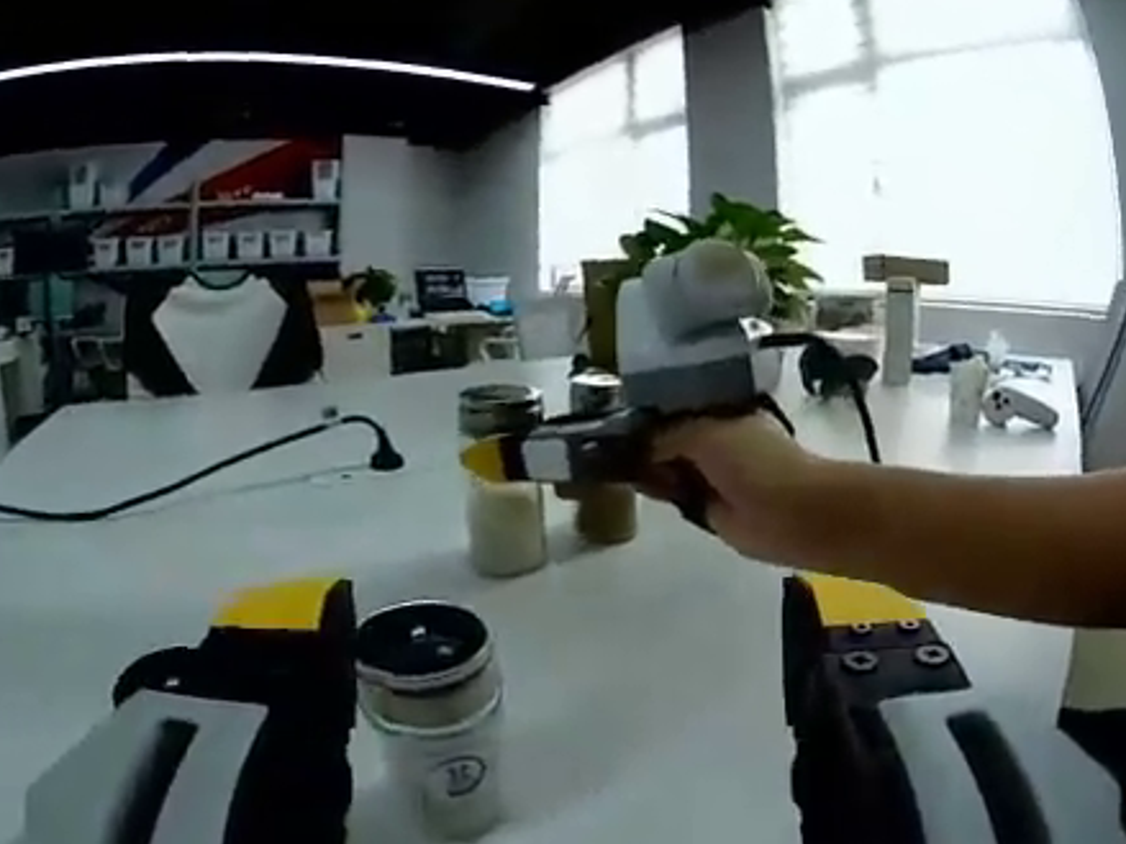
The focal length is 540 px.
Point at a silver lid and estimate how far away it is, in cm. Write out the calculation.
Position in the image: (491, 409)
Opposite edges: (460, 410), (542, 410)
Apparent span = 542 − 460 = 82 px
Actual span ≈ 5.2 cm
Distance from the camera = focal length × actual span ÷ apparent span = 540 × 5.2 ÷ 82 = 34.2 cm
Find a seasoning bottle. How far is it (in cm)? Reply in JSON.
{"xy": [501, 511], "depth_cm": 33.3}
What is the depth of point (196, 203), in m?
3.836
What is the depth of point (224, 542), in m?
0.340
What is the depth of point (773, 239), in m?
0.937
